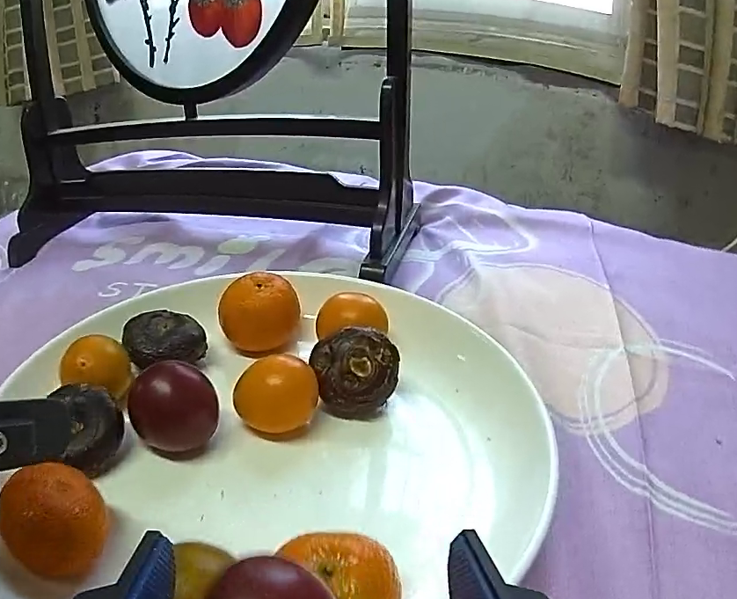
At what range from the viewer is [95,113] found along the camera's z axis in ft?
3.68

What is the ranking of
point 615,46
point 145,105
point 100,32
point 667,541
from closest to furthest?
point 667,541, point 100,32, point 615,46, point 145,105

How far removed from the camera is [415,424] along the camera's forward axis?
251 mm

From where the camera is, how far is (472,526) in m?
0.20

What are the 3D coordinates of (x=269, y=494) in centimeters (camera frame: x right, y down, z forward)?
(-4.0, 7.9, 20.9)

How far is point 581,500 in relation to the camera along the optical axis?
21.6 cm

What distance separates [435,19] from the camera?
91.5 cm

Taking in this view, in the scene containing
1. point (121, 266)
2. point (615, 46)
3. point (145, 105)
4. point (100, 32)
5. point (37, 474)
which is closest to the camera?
point (37, 474)

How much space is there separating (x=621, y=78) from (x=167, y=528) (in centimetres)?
88.1

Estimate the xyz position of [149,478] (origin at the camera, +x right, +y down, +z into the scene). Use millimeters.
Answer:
(-94, 76, 211)

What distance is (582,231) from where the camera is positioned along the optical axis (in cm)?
45.7

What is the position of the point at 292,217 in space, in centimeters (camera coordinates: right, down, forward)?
(-5.9, -6.6, 42.9)

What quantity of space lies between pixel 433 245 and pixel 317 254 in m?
0.09

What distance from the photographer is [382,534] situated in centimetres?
19.4

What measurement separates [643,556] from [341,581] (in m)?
0.14

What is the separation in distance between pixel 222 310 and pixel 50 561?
0.558ft

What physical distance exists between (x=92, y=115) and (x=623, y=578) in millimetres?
1328

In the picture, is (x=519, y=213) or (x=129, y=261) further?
(x=519, y=213)

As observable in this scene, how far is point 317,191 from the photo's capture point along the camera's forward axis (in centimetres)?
42.1

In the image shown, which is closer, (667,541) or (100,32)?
(667,541)

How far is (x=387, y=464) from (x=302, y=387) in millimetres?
50

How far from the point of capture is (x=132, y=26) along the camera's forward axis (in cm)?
41.0
